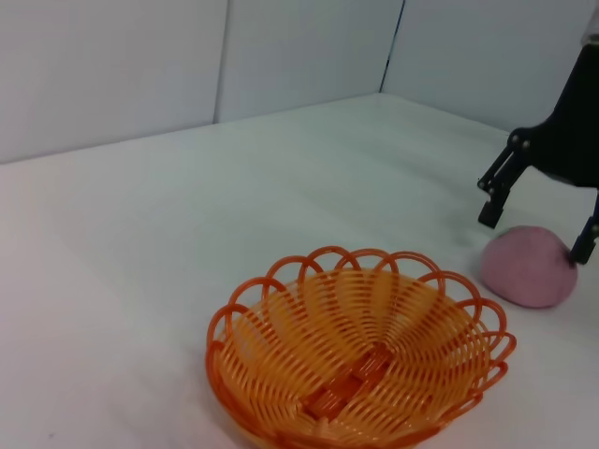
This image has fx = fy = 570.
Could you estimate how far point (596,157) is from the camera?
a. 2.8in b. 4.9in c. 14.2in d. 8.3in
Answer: c.
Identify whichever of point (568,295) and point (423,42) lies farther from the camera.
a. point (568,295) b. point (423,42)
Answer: b.
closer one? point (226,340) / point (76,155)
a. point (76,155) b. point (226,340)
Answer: b.
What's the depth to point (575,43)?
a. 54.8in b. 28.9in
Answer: b.
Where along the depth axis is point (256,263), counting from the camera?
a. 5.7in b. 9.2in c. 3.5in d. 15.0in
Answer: d.
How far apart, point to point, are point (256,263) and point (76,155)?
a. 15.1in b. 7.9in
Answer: b.
